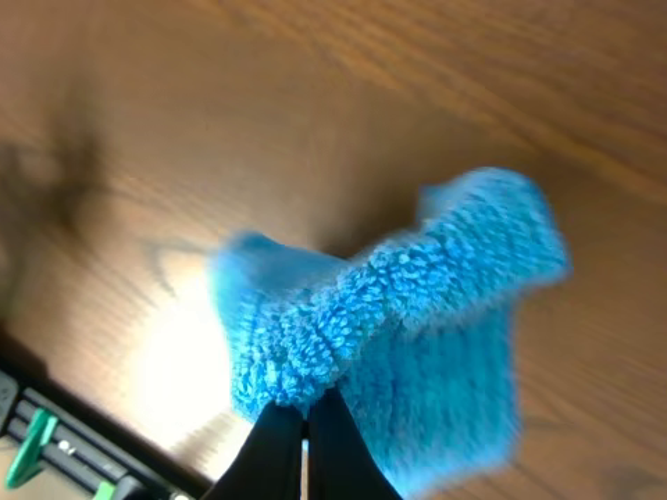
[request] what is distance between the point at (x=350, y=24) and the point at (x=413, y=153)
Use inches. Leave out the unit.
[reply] 4.8
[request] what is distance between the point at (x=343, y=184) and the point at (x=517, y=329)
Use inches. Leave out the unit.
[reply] 7.2
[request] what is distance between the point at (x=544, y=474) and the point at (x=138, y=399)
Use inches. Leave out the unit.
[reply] 13.9
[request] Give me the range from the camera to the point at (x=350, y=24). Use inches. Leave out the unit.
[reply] 15.0
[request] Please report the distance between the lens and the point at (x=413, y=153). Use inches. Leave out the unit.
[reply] 14.7
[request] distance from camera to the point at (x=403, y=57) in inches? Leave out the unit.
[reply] 14.8
